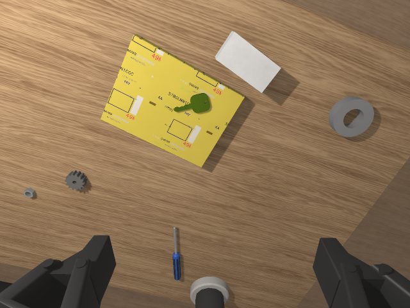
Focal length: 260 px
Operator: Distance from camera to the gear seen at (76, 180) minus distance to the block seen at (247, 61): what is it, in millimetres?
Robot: 111 mm, approximately.
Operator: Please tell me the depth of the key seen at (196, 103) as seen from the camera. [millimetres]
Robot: Maybe 402 mm.
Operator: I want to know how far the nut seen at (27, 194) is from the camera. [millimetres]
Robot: Approximately 500 mm.
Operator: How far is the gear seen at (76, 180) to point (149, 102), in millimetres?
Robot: Estimated: 206 mm.
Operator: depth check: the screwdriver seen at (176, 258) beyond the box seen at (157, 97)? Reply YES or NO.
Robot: YES
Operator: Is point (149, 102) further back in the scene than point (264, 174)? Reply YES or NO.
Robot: NO
